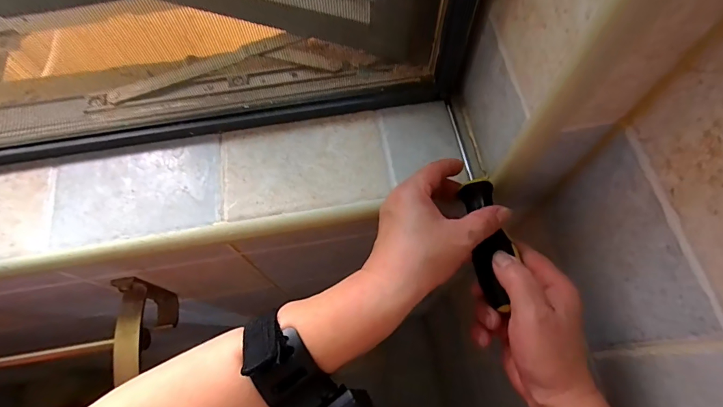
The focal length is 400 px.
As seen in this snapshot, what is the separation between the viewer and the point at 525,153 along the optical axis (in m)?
0.294

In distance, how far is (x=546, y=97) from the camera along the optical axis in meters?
0.240

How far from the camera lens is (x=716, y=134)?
0.200m

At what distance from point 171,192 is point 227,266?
0.368ft

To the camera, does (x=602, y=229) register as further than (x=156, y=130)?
No

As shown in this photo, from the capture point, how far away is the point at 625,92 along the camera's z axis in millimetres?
228

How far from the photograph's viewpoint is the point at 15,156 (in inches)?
14.28

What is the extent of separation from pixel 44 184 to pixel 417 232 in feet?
1.129

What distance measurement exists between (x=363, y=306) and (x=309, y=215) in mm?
121

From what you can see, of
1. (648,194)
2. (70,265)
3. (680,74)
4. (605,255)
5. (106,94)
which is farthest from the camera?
(106,94)

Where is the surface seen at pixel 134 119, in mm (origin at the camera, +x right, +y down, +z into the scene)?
(-215, -80, 378)

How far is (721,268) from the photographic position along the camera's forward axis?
0.208 metres

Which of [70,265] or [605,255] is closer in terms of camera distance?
[605,255]

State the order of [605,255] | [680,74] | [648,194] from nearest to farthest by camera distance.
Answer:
[680,74] < [648,194] < [605,255]

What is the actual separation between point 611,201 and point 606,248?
3.9cm

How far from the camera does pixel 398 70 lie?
1.287ft

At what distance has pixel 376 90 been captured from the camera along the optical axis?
38.0cm

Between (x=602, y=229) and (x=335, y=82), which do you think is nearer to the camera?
(x=602, y=229)

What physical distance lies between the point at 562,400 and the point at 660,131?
0.173 metres

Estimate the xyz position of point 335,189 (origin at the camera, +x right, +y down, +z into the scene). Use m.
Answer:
(-0.023, -0.012, 0.356)

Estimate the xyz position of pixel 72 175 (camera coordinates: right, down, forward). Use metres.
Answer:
(-0.265, -0.026, 0.366)

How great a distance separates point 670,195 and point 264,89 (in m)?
0.324

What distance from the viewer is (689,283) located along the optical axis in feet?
0.753
